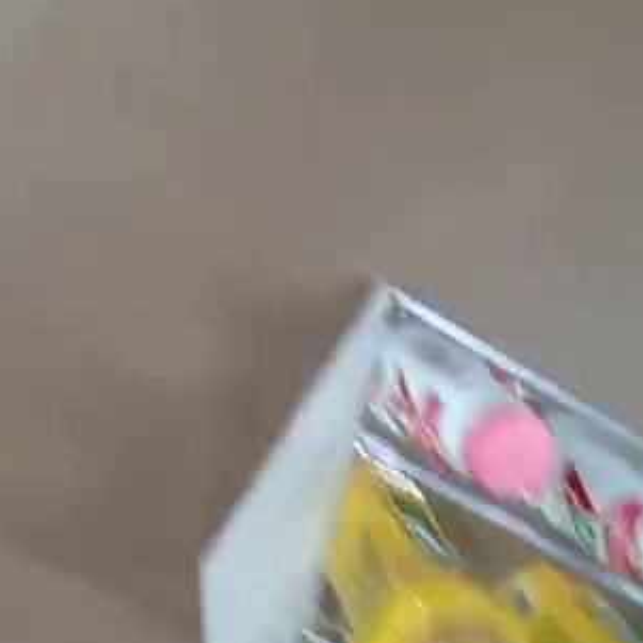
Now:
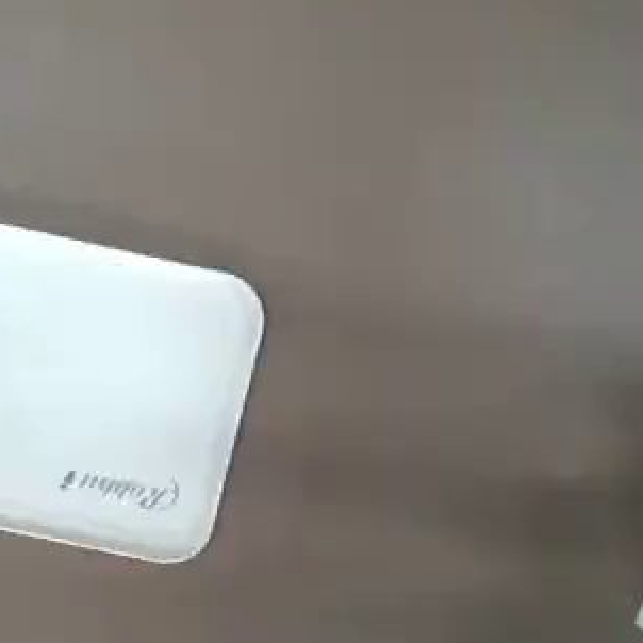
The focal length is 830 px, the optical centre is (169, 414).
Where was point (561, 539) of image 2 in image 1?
[143, 448]
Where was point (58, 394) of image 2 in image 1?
out of view
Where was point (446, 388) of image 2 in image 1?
[52, 241]
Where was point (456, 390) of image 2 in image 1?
[63, 247]
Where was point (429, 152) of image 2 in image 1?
out of view
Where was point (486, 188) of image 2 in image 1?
[138, 31]
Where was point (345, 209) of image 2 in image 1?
out of view
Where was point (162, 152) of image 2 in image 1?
out of view
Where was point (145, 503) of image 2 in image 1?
out of view
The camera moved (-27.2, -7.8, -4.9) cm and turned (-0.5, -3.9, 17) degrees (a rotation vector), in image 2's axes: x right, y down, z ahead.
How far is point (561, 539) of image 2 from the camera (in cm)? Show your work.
In image 1: (143, 448)
Lens distortion: small
Corrected for the turn = (143, 448) rotated by (0.5, 3.9, -17) degrees = (209, 439)
Disparity in x = 209 − 561 = -352 px
Pixels from centre = 209 − 169 = 40 px
Depth = (focal length × move right − pixels from centre × move ahead) / disparity = (830 × (-27.2) − 40 × (-4.9)) / (-352) = (-22576 − (-196)) / (-352) = -22380 / (-352) = 63.6 cm
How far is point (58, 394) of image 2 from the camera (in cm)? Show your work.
In image 1: out of view, so can't triangulate
Depth ≈ 60.0 cm
